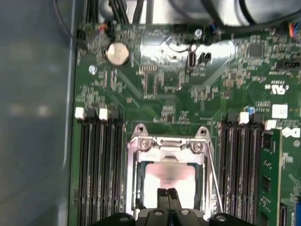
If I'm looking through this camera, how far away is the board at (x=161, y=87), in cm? 18.6
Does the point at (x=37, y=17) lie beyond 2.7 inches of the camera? Yes
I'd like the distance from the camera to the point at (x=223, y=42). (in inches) 7.2
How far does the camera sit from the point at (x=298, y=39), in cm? 16.2
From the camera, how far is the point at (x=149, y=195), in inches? 7.0
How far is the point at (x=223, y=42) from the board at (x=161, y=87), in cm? 6.9
